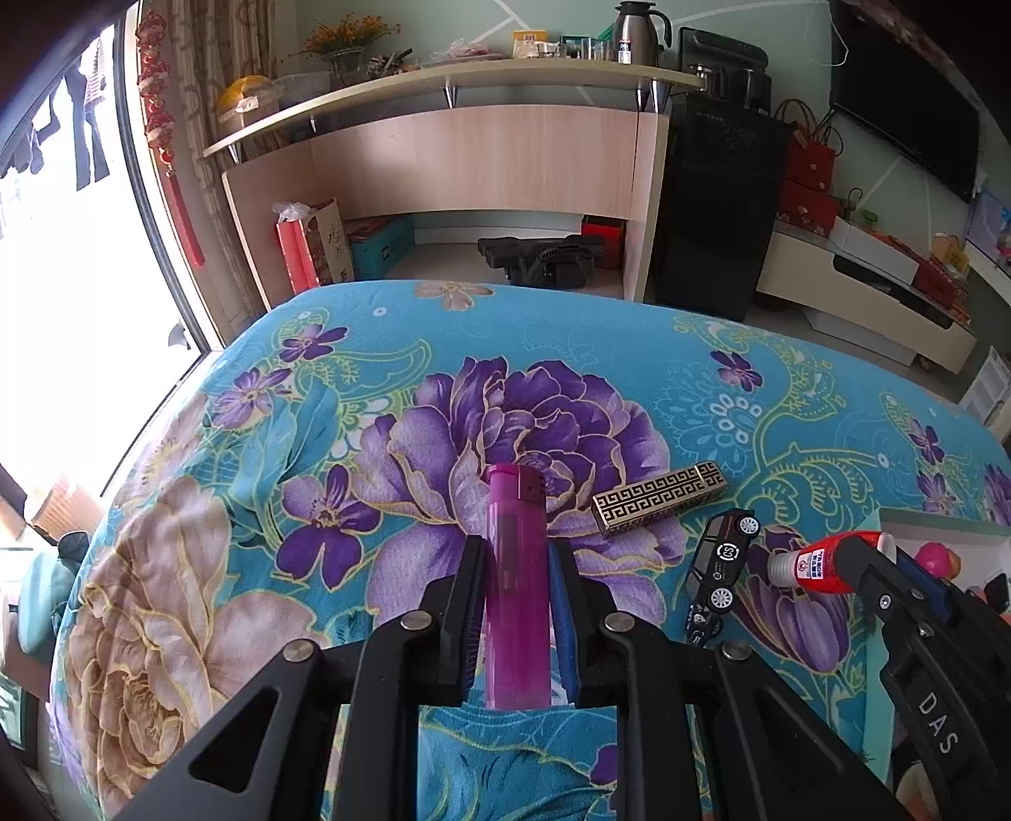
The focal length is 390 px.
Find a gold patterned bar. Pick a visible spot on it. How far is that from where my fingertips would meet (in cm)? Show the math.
Where the fingertips would meet: pixel (512, 546), depth ~ 13.1 cm
Gold patterned bar: pixel (623, 508), depth ~ 19.4 cm
Ahead = object depth - fingertip depth = 19.4 - 13.1 = 6.3 cm
Right of the fingertips ~ 5.7 cm
Down from the fingertips ~ -0.2 cm
Straight-line distance = sqrt(ahead**2 + right**2 + down**2) = sqrt(6.3**2 + 5.7**2 + (-0.2)**2) = 8.5 cm
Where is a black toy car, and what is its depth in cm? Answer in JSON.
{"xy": [721, 554], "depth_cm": 15.9}
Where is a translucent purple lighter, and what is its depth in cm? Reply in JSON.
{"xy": [517, 642], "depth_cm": 10.1}
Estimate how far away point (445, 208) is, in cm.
120.5
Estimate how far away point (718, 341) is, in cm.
29.1
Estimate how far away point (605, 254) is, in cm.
119.5
